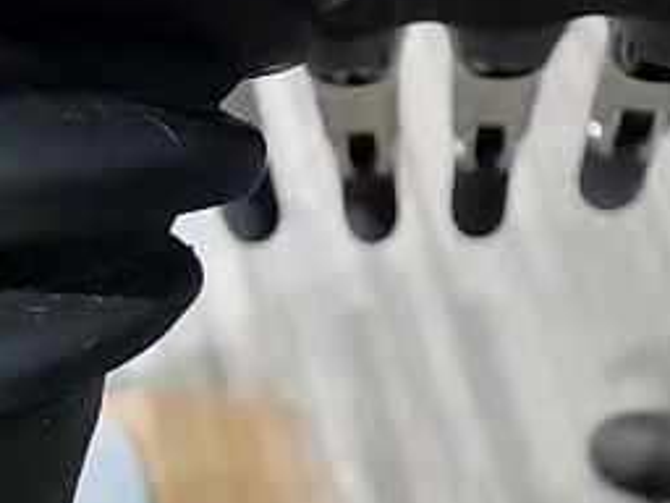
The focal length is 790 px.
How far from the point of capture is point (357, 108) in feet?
0.465

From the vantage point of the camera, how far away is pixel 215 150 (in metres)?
0.065

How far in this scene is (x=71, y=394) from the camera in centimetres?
6.4

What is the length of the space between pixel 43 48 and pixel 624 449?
52.6 cm

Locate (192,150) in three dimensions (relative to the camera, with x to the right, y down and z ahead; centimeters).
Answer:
(-1.1, -0.8, 6.2)

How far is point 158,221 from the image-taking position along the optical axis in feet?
0.211

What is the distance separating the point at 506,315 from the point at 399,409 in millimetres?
112

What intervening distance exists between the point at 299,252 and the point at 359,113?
1.741 feet

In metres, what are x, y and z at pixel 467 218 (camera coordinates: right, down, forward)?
(0.032, -0.008, 0.191)

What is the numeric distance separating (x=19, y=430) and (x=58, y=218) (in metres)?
0.018

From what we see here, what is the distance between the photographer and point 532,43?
0.369 ft

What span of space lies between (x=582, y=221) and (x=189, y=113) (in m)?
0.550

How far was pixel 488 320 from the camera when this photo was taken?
0.594 metres

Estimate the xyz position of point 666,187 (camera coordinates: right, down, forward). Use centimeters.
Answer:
(23.6, -4.5, 56.1)

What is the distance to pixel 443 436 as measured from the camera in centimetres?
59.3

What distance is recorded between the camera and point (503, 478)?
56.8 centimetres

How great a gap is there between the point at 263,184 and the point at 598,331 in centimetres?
42.6

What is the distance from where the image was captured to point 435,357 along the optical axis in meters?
0.606
